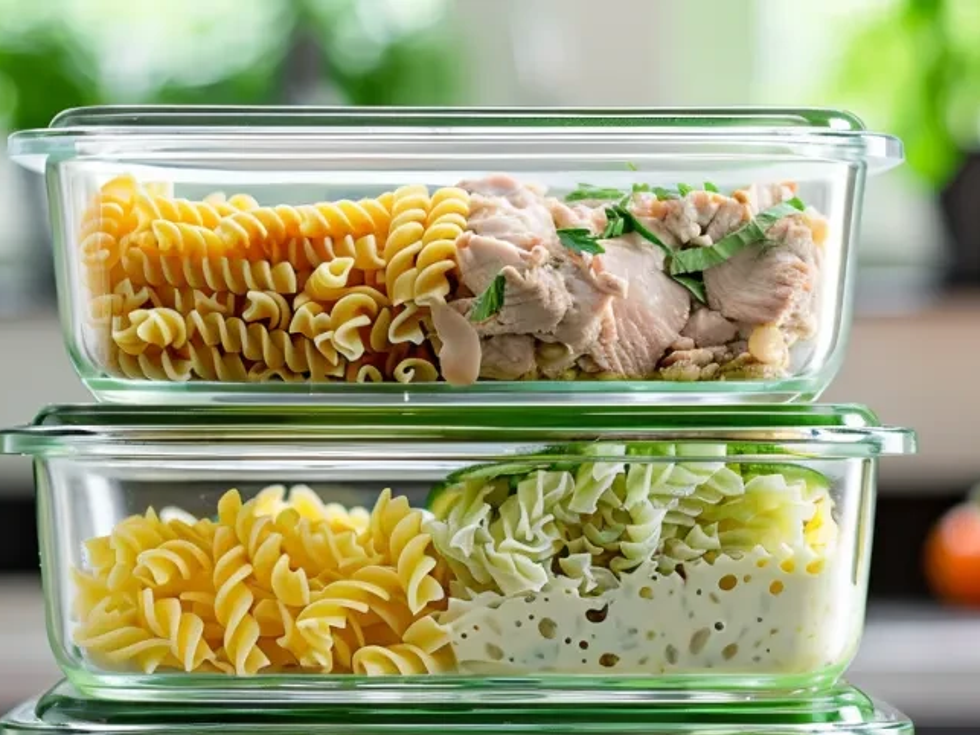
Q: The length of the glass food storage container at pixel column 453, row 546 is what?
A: 19.7 centimetres
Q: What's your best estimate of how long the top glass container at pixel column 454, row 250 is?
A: 19.2 centimetres
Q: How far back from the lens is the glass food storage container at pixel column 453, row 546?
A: 66.8 centimetres
